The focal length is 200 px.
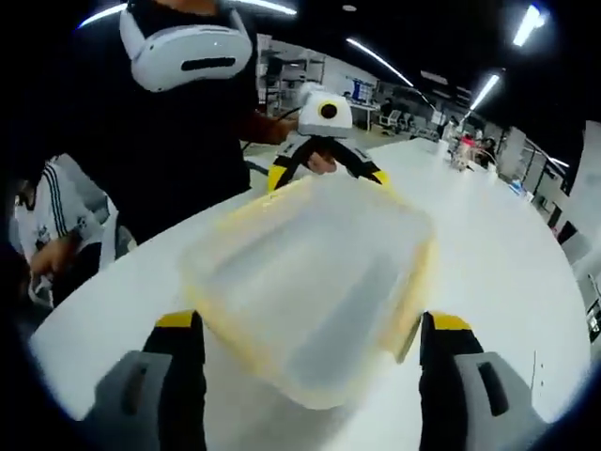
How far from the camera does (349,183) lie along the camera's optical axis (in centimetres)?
22.4

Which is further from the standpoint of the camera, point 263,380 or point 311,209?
point 311,209

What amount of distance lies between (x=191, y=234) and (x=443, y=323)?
0.282m

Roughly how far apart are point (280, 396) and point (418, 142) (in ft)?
4.678

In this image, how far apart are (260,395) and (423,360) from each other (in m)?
0.121

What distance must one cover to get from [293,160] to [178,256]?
0.192 metres

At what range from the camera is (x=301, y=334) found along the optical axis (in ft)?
0.489

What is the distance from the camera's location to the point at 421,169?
1.901 feet

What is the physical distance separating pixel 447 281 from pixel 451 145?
3.677ft

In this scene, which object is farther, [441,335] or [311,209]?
[311,209]

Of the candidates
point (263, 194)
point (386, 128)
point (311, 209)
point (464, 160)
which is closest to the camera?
point (311, 209)

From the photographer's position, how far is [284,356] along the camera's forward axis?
0.135 metres

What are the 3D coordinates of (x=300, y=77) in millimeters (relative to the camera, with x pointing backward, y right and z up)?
(-3444, -261, 3354)

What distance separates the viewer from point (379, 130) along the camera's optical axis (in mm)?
4838

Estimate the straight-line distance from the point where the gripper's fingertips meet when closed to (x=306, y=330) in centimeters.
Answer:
4.2

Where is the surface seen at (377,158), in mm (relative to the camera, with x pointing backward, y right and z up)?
(-583, 212, 226)

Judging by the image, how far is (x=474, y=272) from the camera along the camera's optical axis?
232 millimetres

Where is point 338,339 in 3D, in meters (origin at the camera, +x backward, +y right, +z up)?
(-0.148, 0.023, -0.094)

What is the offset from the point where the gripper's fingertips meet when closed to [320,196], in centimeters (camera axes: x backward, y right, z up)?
(-8.8, -0.1, 9.0)

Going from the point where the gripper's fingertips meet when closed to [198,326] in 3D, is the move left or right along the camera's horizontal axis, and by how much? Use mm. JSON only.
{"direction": "left", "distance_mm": 71}

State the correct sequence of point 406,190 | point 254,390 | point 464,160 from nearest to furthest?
point 254,390 → point 406,190 → point 464,160

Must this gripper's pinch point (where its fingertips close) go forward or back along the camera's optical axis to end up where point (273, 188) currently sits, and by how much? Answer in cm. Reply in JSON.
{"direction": "forward", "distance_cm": 8.8}

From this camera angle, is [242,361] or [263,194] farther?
[263,194]

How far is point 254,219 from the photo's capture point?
176mm

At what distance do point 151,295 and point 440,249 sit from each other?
398 mm

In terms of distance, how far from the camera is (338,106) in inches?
9.18

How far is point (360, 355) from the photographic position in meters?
0.139
